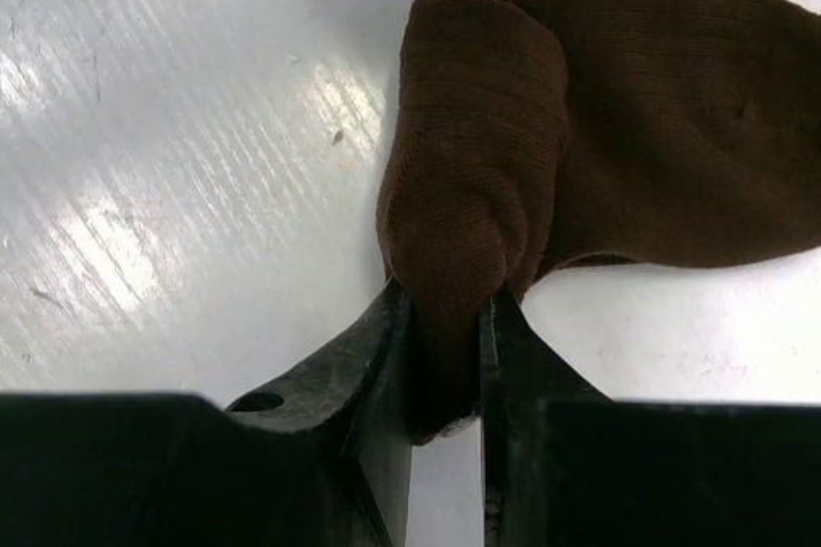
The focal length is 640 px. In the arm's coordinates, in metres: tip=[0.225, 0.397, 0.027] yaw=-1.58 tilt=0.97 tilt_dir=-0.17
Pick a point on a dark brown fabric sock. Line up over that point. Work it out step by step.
Dark brown fabric sock: pixel (687, 126)
Spot straight below the gripper: (450, 286)
Gap right in the image ≈ 0.067 m
Gap up in the image ≈ 0.043 m
Image right, in the arm's axes = (cos(yaw), sin(yaw)) = (cos(-1.58), sin(-1.58)) = (-0.009, -1.000)
Image up, in the arm's axes = (-sin(yaw), cos(yaw)) = (1.000, -0.009)
Move = gap right × image right + gap up × image up = 0.067 × (-0.009, -1.000) + 0.043 × (1.000, -0.009) = (0.042, -0.067) m
Target = tip + move = (0.225, 0.397) + (0.042, -0.067) = (0.267, 0.330) m
Length of the move = √(0.042² + (-0.067)²) = 0.079 m
Lined up before moving (within 0.02 m)? 0.079 ≥ 0.02, so no
